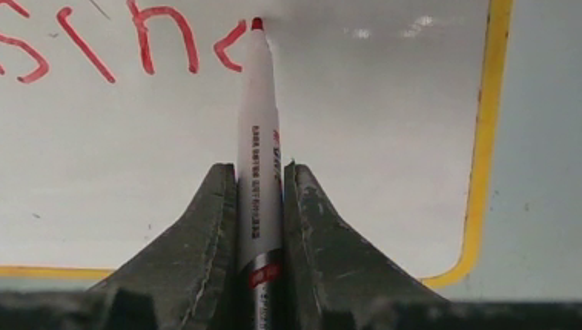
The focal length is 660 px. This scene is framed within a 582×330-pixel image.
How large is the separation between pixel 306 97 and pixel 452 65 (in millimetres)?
44

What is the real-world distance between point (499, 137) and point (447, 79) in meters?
0.095

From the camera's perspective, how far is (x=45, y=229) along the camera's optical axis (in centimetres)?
25.7

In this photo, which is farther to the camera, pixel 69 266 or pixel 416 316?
pixel 69 266

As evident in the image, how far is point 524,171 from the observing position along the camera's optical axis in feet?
0.900

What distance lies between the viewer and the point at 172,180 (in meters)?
0.231

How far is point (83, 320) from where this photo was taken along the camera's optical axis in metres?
0.037

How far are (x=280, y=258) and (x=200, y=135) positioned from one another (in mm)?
112

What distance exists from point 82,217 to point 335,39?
0.409ft

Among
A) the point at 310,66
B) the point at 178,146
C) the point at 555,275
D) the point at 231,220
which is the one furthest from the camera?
the point at 555,275

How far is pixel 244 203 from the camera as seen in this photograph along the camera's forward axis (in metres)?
0.121

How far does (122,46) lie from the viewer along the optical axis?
0.193 meters

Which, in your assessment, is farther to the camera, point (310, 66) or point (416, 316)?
point (310, 66)

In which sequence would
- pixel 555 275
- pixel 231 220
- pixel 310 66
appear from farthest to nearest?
1. pixel 555 275
2. pixel 310 66
3. pixel 231 220

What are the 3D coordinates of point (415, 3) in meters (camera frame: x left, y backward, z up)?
(-0.033, -0.175, 0.043)

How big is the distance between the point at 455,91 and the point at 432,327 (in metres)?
0.165

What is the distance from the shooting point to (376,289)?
81mm

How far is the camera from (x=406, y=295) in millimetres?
79

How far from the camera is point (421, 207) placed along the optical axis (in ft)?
0.750

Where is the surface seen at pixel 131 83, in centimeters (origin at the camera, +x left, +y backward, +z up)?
(5.0, -20.3, 2.6)

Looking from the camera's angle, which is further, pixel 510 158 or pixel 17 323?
pixel 510 158

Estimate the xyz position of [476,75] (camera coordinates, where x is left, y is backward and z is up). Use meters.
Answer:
(-0.053, -0.190, 0.026)

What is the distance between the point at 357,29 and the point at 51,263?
166mm
